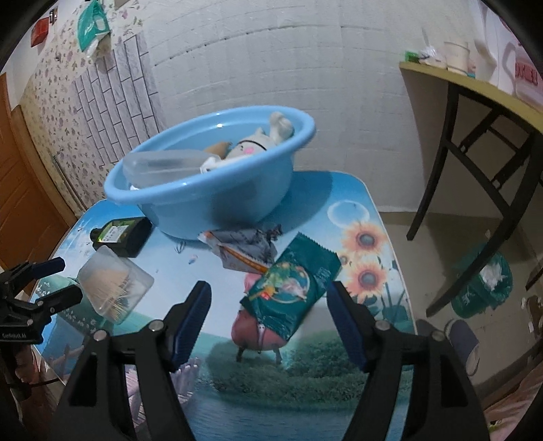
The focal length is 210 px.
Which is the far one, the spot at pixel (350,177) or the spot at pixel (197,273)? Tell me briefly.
The spot at pixel (350,177), by depth.
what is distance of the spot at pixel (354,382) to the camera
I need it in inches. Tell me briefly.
4.1 in or so.
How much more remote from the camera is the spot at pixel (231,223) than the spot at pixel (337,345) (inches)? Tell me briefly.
by 2.6 in
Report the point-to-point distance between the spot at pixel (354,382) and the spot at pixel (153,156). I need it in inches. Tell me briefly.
They're about 11.0 in apart.
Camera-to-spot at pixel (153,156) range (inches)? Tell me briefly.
7.8 in, roughly.
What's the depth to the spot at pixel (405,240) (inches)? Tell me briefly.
The spot at pixel (405,240) sits about 32.6 in away.
